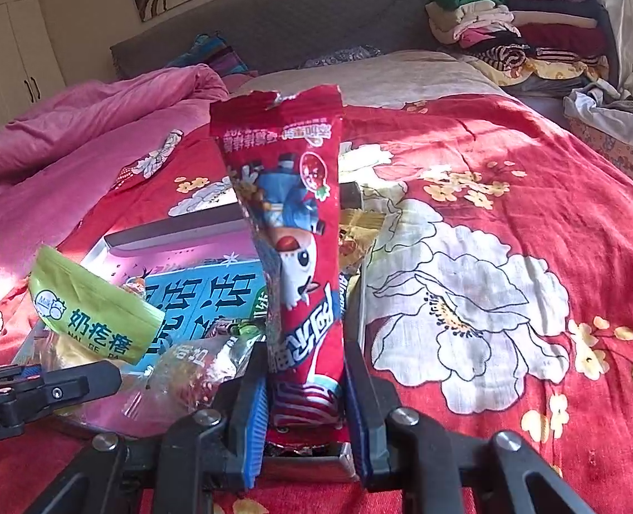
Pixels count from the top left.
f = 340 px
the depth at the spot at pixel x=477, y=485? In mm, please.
60 mm
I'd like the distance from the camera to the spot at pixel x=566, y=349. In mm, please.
152 mm
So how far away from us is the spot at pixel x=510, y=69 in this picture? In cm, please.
112.3 cm
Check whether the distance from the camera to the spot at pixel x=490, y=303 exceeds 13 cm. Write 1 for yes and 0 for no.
1
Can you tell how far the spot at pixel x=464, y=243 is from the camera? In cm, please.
23.0 cm
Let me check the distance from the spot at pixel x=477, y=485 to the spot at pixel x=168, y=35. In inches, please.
98.6 in
